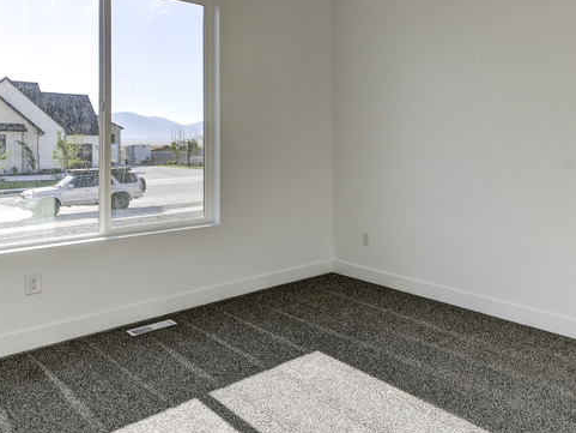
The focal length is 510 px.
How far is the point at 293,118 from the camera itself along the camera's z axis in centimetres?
444

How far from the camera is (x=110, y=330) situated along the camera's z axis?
12.2 feet

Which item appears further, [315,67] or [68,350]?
[315,67]

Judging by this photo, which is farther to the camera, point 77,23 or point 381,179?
point 381,179

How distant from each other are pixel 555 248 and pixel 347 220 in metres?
1.99

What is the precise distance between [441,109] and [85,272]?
2.63m

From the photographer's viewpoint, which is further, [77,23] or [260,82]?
[260,82]

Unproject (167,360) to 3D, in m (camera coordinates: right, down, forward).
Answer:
(-0.62, 0.77, 3.19)

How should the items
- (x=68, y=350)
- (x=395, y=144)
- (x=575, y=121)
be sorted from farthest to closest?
(x=395, y=144) > (x=68, y=350) > (x=575, y=121)

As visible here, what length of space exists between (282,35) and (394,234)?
75.8 inches

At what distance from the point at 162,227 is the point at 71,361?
3.37 ft

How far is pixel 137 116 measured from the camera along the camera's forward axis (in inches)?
149

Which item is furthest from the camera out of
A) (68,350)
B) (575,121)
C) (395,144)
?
(395,144)

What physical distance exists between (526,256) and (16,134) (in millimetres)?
3212

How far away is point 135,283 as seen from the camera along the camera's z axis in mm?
3836

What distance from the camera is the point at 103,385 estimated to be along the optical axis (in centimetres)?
295

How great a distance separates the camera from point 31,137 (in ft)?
11.2

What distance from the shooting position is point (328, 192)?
188 inches

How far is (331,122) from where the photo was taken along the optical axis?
185 inches

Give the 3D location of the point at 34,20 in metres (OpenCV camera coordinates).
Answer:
(-1.47, -1.19, 3.33)

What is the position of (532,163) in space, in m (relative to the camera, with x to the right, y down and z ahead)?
(1.61, -0.34, 3.11)

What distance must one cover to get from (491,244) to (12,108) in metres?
3.11

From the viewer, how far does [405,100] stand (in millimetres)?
3983
